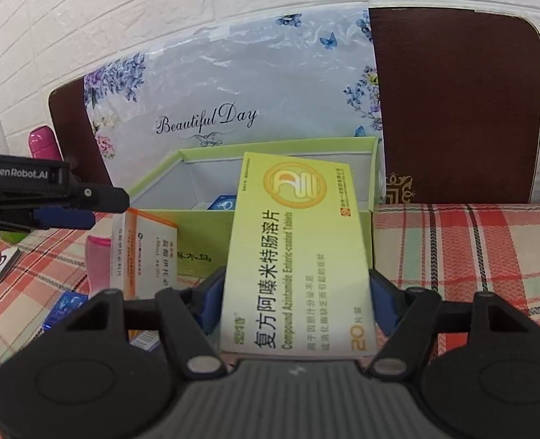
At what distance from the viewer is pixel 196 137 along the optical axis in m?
0.45

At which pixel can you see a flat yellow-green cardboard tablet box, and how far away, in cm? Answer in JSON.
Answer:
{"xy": [295, 252], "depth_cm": 13.3}

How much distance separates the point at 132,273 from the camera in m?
0.23

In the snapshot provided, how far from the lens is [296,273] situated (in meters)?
0.13

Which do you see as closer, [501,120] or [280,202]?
[280,202]

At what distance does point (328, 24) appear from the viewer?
12.06 inches

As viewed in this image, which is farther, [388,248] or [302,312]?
[388,248]

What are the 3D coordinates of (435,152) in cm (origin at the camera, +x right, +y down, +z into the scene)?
(20.1, -7.9, 34.2)

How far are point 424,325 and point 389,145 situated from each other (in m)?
0.33

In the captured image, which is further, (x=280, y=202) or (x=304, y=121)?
(x=304, y=121)

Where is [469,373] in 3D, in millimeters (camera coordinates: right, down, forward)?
(38, 31, 48)

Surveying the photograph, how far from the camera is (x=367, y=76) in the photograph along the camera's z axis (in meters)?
0.32

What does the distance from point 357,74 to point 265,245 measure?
27.9 centimetres

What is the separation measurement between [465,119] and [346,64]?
0.16 metres

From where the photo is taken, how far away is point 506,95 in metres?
0.27

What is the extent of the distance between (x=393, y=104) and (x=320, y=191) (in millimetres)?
241

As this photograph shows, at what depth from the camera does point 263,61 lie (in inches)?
13.93

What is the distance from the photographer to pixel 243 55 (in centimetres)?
35.7
